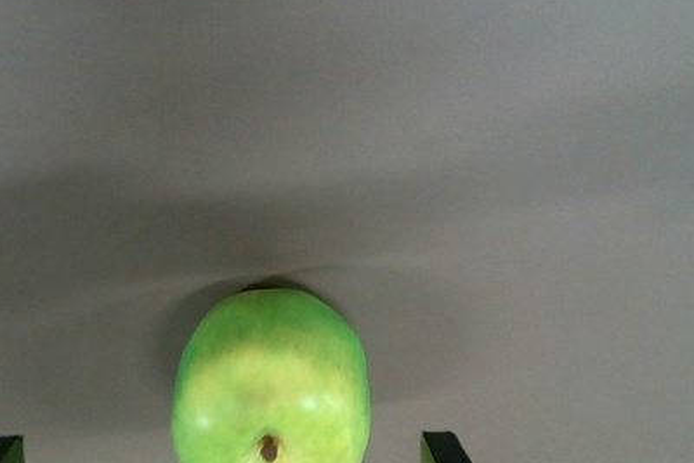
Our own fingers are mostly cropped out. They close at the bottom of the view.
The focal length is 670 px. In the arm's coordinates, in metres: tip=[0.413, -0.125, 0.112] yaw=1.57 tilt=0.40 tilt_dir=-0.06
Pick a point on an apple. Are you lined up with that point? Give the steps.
Apple: at (273, 397)
Where the gripper would land: (243, 211)
Error right in the picture ≈ 0.012 m
Error up in the picture ≈ -0.042 m
Picture right, in the arm's axes = (cos(yaw), sin(yaw)) = (cos(1.57), sin(1.57)) = (0.001, 1.000)
Picture up, in the arm's axes = (-sin(yaw), cos(yaw)) = (-1.000, 0.001)
Move = error right × picture right + error up × picture up = 0.012 × (0.001, 1.000) + (-0.042) × (-1.000, 0.001) = (0.042, 0.012) m
Target = tip + move = (0.413, -0.125) + (0.042, 0.012) = (0.455, -0.113) m
Distance to move = √(0.042² + 0.012²) = 0.044 m
Lined up (within 0.02 m)? 0.044 ≥ 0.02, so no
